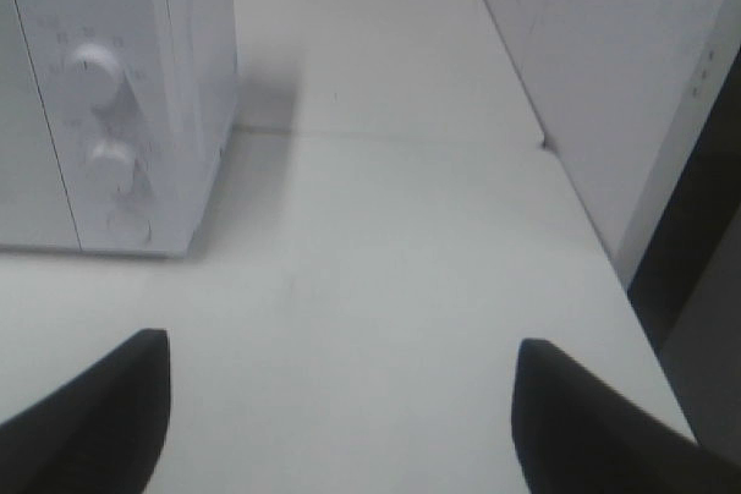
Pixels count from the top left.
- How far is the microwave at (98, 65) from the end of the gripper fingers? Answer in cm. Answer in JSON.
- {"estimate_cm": 36.8}
